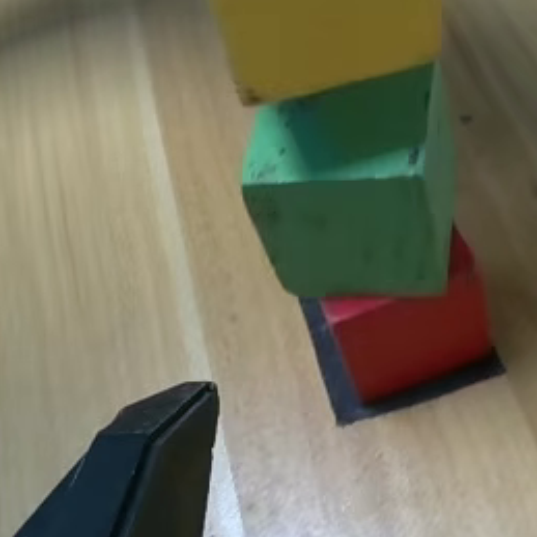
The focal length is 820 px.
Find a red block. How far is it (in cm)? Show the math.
Position in the image: (401, 343)
Endpoints: (340, 349), (481, 289)
Size in the image = √((481 - 340)² + (349 - 289)²) = 153 px
Actual size ≈ 3.9 cm
Depth = focal length · actual size / size in the image = 820 · 3.9 / 153 = 20.9 cm
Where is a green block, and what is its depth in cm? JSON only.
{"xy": [349, 162], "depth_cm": 17.3}
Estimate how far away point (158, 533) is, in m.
0.096
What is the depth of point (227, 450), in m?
0.226
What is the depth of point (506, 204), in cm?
25.8
